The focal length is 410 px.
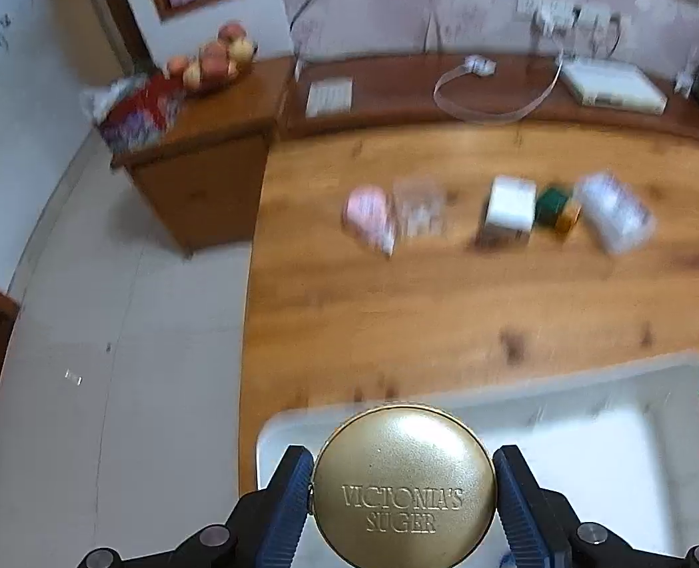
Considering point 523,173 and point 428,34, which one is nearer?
point 523,173

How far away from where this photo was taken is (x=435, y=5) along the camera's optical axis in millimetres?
1062

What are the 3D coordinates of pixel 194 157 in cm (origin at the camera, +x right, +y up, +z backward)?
(-39.9, 33.3, -97.1)

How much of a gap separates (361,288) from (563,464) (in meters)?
0.225

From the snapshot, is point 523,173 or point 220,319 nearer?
point 523,173

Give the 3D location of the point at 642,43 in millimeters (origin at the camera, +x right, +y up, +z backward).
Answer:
(988, 936, -1009)

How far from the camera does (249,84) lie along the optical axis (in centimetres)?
101.1

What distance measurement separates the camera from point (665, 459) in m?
0.229

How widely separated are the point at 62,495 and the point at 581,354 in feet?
4.574

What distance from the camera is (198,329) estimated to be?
115.2 cm

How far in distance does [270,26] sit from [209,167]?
479 mm

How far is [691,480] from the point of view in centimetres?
19.7

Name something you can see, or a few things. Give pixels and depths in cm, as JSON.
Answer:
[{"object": "white tray", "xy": [652, 385], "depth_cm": 23.0}, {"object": "small green-orange cube", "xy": [559, 212], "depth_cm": 34.7}, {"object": "wooden table", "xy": [466, 305], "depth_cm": 34.1}, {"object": "white box", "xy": [509, 209], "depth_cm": 36.1}, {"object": "low wooden cabinet", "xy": [199, 165], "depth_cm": 99.9}, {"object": "round gold tin", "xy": [404, 492], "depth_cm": 9.2}]

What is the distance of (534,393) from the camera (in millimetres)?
212

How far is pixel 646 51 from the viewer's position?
3.382ft

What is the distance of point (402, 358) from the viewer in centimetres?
32.3
